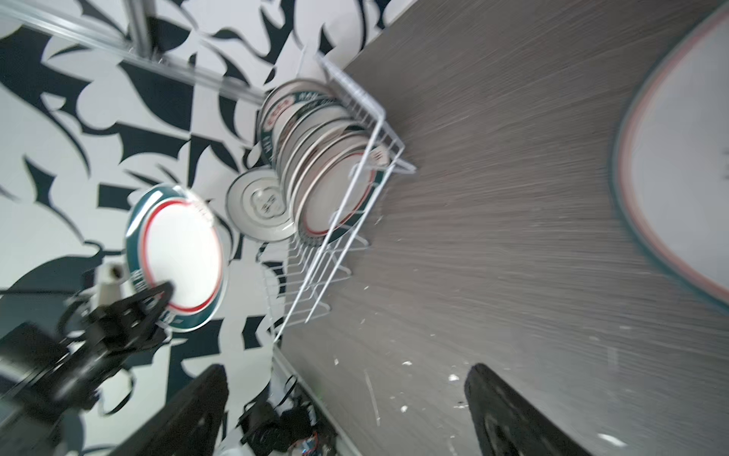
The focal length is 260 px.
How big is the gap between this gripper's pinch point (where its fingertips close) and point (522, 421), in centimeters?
5.3

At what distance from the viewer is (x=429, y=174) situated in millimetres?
361

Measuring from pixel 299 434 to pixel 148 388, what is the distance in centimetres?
45.4

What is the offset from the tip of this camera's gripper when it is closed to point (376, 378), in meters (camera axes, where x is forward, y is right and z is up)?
(0.327, 0.039, -0.178)

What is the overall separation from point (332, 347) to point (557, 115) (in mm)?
507

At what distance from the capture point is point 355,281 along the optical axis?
491mm

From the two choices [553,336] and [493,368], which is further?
[493,368]

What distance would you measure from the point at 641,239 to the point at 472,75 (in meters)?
0.235

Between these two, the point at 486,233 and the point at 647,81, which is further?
the point at 486,233

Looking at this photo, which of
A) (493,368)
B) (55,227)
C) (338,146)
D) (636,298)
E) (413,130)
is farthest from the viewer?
(55,227)

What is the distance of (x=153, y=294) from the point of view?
1.267ft

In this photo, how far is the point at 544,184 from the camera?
0.245 m

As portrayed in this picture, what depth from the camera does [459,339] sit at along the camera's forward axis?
0.305 m

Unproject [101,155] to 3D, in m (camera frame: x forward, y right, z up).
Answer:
(0.624, -0.613, 0.171)

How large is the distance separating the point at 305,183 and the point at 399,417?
1.123ft

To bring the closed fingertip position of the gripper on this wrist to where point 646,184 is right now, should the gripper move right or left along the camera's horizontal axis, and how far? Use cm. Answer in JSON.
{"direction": "right", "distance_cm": 20.2}

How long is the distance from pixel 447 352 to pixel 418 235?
0.482 feet

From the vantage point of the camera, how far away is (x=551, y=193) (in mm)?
241

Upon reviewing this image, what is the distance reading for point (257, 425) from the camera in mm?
500

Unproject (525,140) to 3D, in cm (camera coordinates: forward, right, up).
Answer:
(26.2, 17.8, 8.6)

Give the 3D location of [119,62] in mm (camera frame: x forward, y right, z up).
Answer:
(642, -585, 394)

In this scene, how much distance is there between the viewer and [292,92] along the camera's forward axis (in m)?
0.439

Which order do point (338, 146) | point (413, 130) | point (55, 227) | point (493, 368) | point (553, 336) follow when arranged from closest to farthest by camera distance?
point (553, 336)
point (493, 368)
point (338, 146)
point (413, 130)
point (55, 227)

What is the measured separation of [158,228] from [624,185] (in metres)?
0.541

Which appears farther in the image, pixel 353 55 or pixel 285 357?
pixel 285 357

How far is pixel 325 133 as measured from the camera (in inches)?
13.35

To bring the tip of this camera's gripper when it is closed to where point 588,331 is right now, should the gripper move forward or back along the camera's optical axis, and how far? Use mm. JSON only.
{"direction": "forward", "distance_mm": 116}
